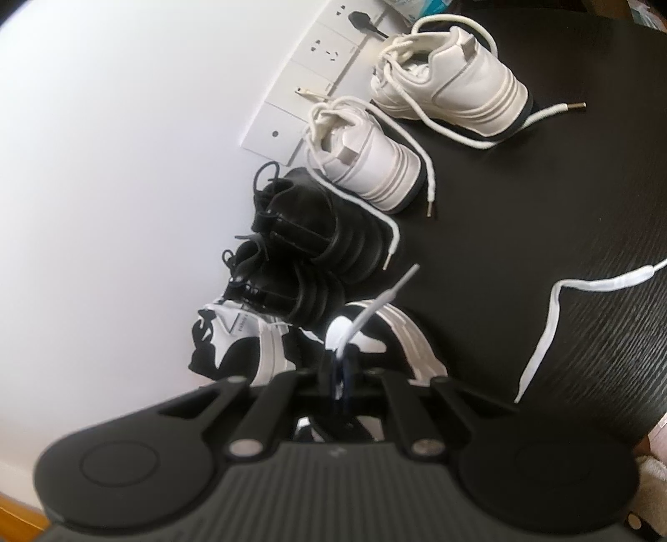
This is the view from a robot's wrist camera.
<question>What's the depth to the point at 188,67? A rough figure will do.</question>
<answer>36 cm.</answer>
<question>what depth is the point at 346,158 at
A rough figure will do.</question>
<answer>29 cm.</answer>
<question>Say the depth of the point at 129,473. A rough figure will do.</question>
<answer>4 cm.</answer>
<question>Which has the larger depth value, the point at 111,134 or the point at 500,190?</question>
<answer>The point at 111,134.</answer>
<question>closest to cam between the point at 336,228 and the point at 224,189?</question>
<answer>The point at 336,228.</answer>
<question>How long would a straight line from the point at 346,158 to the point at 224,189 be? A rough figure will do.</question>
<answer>30 cm.</answer>
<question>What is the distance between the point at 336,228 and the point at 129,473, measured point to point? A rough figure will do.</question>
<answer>31 cm.</answer>
